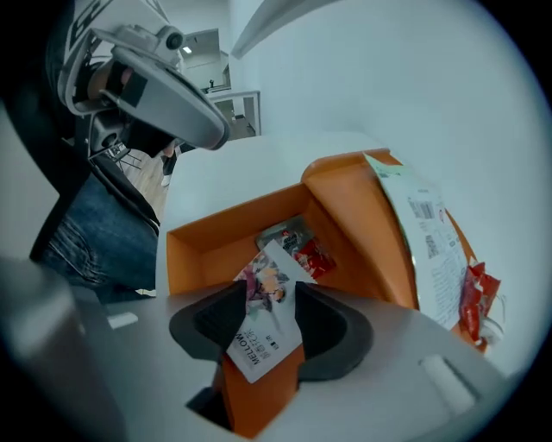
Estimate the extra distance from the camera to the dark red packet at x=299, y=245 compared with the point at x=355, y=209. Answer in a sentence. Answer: I'd say 4.5 centimetres.
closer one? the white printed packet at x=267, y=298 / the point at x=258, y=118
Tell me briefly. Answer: Closer: the white printed packet at x=267, y=298
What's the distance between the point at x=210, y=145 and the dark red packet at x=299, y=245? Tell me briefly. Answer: Straight line: 11.9 centimetres.
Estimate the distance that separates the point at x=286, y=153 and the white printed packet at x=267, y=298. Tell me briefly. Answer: About 25.9 centimetres.
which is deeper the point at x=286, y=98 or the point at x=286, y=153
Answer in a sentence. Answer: That's the point at x=286, y=98.
